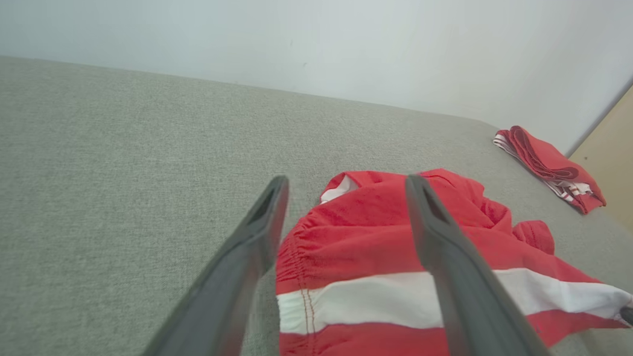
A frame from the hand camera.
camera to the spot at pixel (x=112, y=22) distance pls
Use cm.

45.8

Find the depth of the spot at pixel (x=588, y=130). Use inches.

41.9

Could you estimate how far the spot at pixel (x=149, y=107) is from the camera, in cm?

29.8

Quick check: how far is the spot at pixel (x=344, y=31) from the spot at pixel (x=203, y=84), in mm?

329

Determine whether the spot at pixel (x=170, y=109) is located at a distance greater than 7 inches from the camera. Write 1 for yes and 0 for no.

1

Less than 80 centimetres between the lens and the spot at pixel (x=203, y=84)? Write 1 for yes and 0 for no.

1

